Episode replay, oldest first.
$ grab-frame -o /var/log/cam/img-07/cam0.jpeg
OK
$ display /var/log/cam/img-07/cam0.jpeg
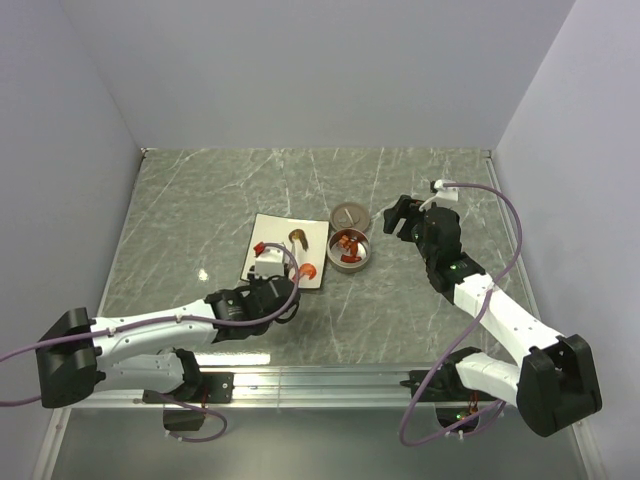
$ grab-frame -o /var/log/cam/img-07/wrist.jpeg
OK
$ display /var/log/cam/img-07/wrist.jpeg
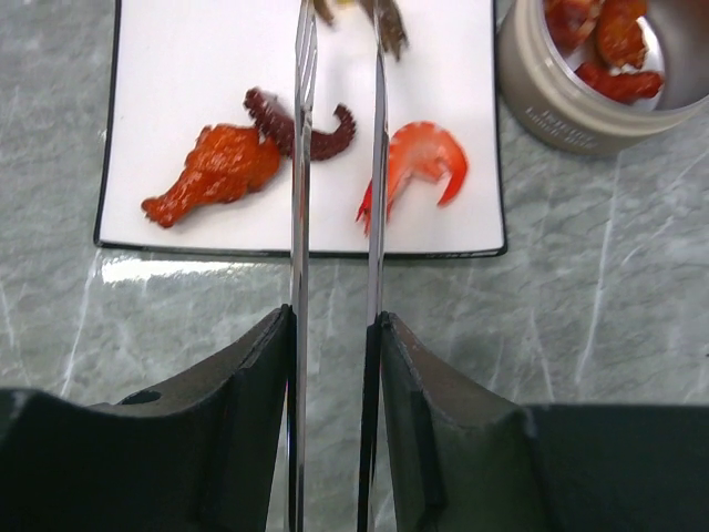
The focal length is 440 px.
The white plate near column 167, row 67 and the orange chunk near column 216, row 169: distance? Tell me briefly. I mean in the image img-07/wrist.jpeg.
~7.6cm
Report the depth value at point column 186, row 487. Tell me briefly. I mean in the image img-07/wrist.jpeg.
Its depth is about 6.1cm.
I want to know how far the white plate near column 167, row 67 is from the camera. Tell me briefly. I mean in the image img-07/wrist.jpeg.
23.8cm from the camera.
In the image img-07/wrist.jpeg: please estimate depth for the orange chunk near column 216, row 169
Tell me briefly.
About 21.2cm from the camera.
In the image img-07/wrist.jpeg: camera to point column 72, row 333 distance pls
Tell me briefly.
The depth is 23.4cm.
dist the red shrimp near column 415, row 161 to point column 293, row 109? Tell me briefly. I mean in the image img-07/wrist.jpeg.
approx 7.5cm
